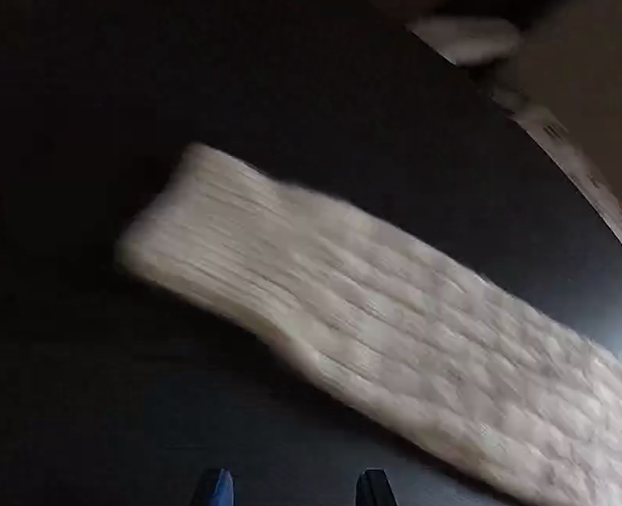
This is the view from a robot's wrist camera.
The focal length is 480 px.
Looking at this photo, would you say the black table near <21, 196> is nearer to the camera than point <201, 169>? Yes
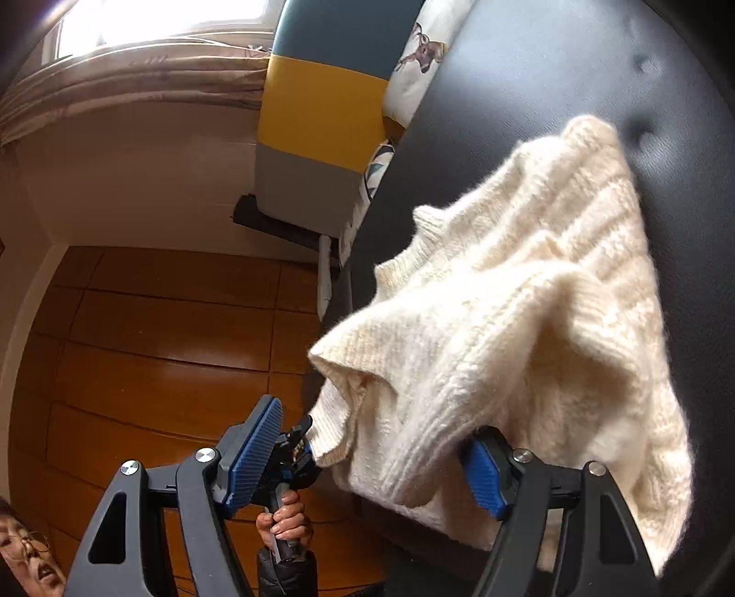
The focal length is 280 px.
Looking at this photo, would you say the cushion near <322, 110> is nearer to the camera than point <288, 340>? Yes
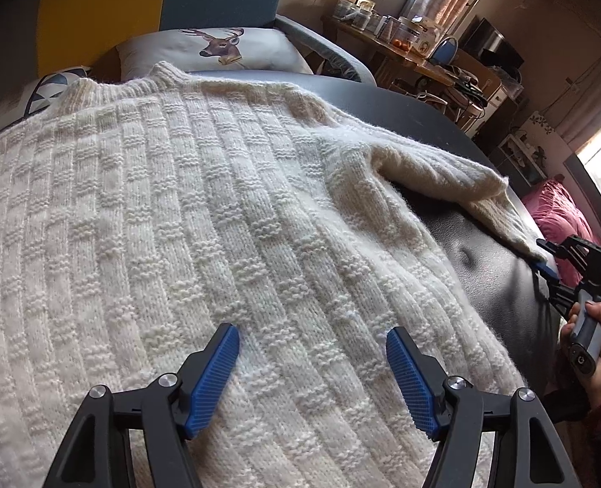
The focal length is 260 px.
Looking at this photo, would you say the cream knitted sweater near <184, 214> is nearer to the camera than the cluttered wooden desk near <403, 54>? Yes
